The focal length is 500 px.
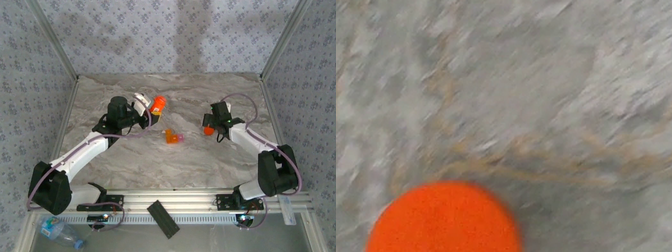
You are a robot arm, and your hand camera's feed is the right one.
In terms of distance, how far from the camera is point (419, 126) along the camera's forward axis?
0.628 feet

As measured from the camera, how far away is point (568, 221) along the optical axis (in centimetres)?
18.4

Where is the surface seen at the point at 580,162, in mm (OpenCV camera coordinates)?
(28, 13, 185)

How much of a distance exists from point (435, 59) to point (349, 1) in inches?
1.69

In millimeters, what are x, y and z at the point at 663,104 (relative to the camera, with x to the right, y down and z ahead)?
(60, -8, 185)

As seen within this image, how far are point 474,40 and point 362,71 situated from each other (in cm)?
4.5

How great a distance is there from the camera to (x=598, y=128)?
186 mm

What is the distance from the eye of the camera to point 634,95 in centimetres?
18.6

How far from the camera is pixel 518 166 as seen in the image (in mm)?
187

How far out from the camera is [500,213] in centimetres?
16.7

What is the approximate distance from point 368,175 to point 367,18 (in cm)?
6.1

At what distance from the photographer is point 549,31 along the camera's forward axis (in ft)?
0.626

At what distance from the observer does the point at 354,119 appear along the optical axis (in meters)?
0.194

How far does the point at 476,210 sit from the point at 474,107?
1.62 inches

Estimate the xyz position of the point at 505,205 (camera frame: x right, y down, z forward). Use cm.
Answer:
(0.1, 2.8, 18.6)

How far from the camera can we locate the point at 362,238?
0.620ft

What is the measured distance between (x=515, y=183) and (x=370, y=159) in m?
0.055
